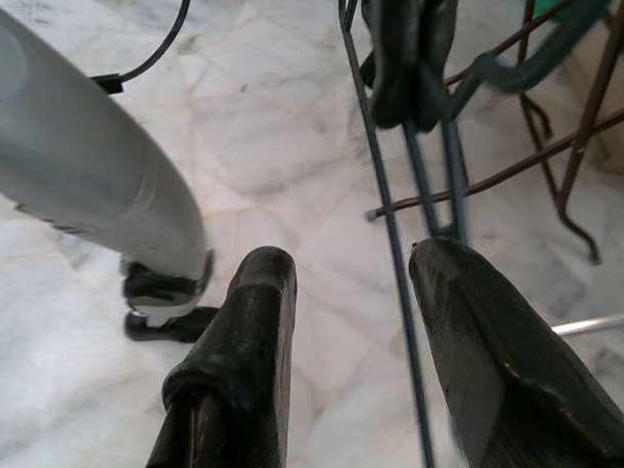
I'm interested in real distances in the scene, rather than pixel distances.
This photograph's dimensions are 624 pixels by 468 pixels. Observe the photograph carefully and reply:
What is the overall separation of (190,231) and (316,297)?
0.53 m

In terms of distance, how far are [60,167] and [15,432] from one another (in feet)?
2.08

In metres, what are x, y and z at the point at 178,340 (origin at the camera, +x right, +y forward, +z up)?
(-0.245, 0.750, -0.195)

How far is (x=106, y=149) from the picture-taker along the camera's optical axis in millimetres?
248

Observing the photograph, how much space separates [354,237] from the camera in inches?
37.57

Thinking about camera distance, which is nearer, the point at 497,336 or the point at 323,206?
the point at 497,336

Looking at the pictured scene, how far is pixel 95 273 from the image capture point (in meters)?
0.80

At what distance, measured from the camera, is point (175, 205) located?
0.33 meters

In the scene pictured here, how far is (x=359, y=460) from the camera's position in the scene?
2.380ft

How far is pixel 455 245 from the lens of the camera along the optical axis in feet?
0.30

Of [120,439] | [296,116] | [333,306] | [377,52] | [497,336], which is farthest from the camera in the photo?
[296,116]

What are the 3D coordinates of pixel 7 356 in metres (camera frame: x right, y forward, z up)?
(-0.522, 0.696, -0.210)

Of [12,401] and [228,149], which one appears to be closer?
[12,401]

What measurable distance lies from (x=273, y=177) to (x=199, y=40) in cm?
54.8

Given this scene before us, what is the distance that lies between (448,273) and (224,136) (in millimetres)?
1021

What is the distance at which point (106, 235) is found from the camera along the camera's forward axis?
0.29m

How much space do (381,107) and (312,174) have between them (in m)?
0.84

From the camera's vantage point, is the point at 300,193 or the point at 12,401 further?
the point at 300,193

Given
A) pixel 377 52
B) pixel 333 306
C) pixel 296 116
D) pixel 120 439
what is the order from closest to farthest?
pixel 377 52
pixel 120 439
pixel 333 306
pixel 296 116

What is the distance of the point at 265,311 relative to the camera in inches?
2.69

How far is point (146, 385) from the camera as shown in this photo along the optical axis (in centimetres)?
71.2

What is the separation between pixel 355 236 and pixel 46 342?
0.65 metres

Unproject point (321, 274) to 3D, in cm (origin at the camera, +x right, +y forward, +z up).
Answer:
(2.1, 89.0, -8.8)
